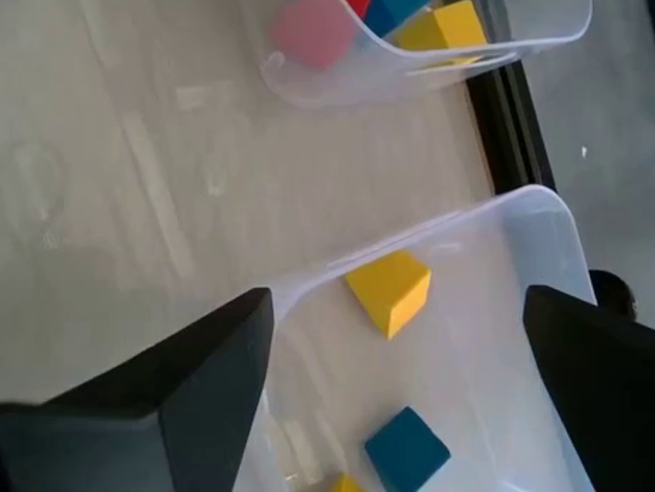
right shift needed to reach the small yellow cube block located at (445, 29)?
yes
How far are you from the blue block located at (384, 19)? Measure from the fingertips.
6.2 in from the fingertips.
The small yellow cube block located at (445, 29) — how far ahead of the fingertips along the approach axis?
Around 6.0 in to go.
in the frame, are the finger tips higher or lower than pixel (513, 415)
In the frame, the finger tips appear higher than pixel (513, 415).
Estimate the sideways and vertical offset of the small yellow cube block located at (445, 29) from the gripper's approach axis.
You'd move 1.3 in to the right and 2.8 in up.
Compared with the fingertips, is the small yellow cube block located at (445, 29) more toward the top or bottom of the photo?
The small yellow cube block located at (445, 29) is closer to the top edge than the fingertips.
